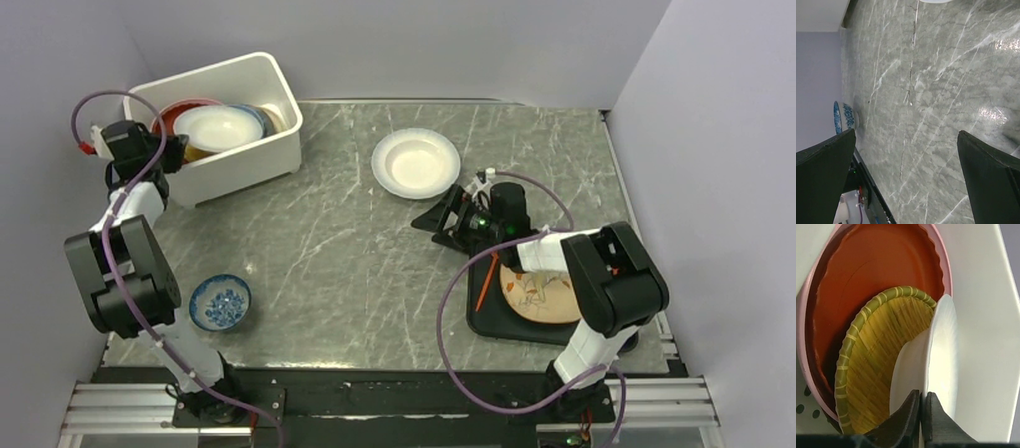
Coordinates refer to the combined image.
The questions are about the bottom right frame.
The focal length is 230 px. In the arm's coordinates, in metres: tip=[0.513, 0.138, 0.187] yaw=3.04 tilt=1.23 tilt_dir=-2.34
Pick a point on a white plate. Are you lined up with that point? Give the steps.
White plate: at (944, 361)
Where the gripper would land if it went straight down: (858, 389)
Offset right in the picture ≈ 0.106 m
Offset up in the picture ≈ 0.021 m
Picture right, in the arm's axes = (cos(yaw), sin(yaw)) = (cos(3.04), sin(3.04)) = (-0.995, 0.101)
Picture up, in the arm's axes = (-sin(yaw), cos(yaw)) = (-0.101, -0.995)
Move = offset right · picture right + offset up · picture up = 0.106 · (-0.995, 0.101) + 0.021 · (-0.101, -0.995) = (-0.108, -0.010) m
Goal = tip + move = (0.513, 0.138) + (-0.108, -0.010) = (0.405, 0.128) m
Distance to move = √((-0.108)² + (-0.010)²) = 0.108 m
Lined up (within 0.02 m)? 0.108 ≥ 0.02, so no
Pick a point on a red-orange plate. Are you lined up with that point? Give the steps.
Red-orange plate: at (876, 266)
Where the gripper would land if it went straight down: (858, 389)
Offset right in the picture ≈ 0.014 m
Offset up in the picture ≈ 0.098 m
Picture right, in the arm's axes = (cos(yaw), sin(yaw)) = (cos(3.04), sin(3.04)) = (-0.995, 0.101)
Picture up, in the arm's axes = (-sin(yaw), cos(yaw)) = (-0.101, -0.995)
Move = offset right · picture right + offset up · picture up = 0.014 · (-0.995, 0.101) + 0.098 · (-0.101, -0.995) = (-0.024, -0.096) m
Goal = tip + move = (0.513, 0.138) + (-0.024, -0.096) = (0.489, 0.042) m
Distance to move = √((-0.024)² + (-0.096)²) = 0.099 m
Lined up (within 0.02 m)? 0.099 ≥ 0.02, so no
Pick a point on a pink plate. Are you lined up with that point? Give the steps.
Pink plate: at (801, 343)
Where the gripper would land if it went straight down: (858, 389)
Offset right in the picture ≈ -0.047 m
Offset up in the picture ≈ 0.032 m
Picture right, in the arm's axes = (cos(yaw), sin(yaw)) = (cos(3.04), sin(3.04)) = (-0.995, 0.101)
Picture up, in the arm's axes = (-sin(yaw), cos(yaw)) = (-0.101, -0.995)
Move = offset right · picture right + offset up · picture up = -0.047 · (-0.995, 0.101) + 0.032 · (-0.101, -0.995) = (0.044, -0.037) m
Goal = tip + move = (0.513, 0.138) + (0.044, -0.037) = (0.557, 0.101) m
Distance to move = √(0.044² + (-0.037)²) = 0.057 m
Lined up (within 0.02 m)? 0.057 ≥ 0.02, so no
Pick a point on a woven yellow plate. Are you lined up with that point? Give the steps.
Woven yellow plate: at (876, 355)
Where the gripper would land if it went straight down: (858, 389)
Offset right in the picture ≈ 0.017 m
Offset up in the picture ≈ 0.027 m
Picture right, in the arm's axes = (cos(yaw), sin(yaw)) = (cos(3.04), sin(3.04)) = (-0.995, 0.101)
Picture up, in the arm's axes = (-sin(yaw), cos(yaw)) = (-0.101, -0.995)
Move = offset right · picture right + offset up · picture up = 0.017 · (-0.995, 0.101) + 0.027 · (-0.101, -0.995) = (-0.020, -0.025) m
Goal = tip + move = (0.513, 0.138) + (-0.020, -0.025) = (0.493, 0.113) m
Distance to move = √((-0.020)² + (-0.025)²) = 0.032 m
Lined up (within 0.02 m)? 0.032 ≥ 0.02, so no
